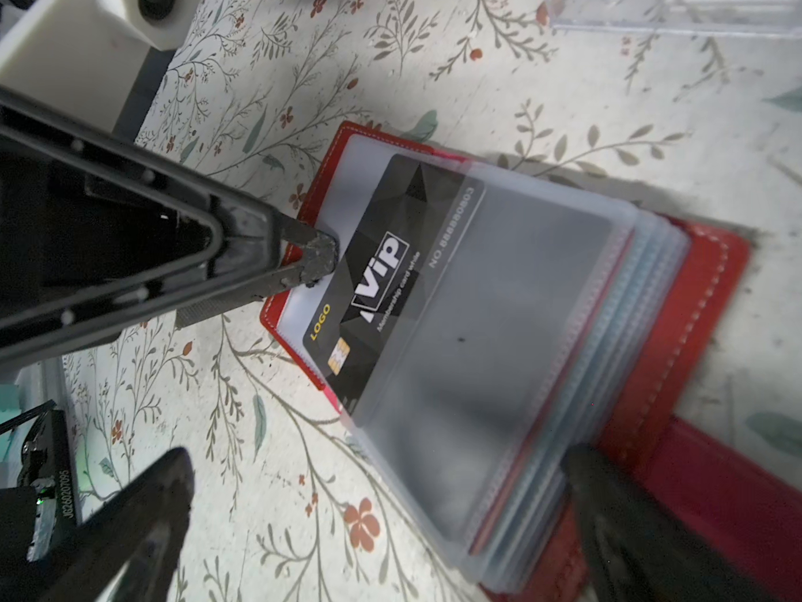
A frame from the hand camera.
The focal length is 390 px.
[INFO] TCP centering move for the black card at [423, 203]: Right by 1.1 centimeters, then up by 4.2 centimeters
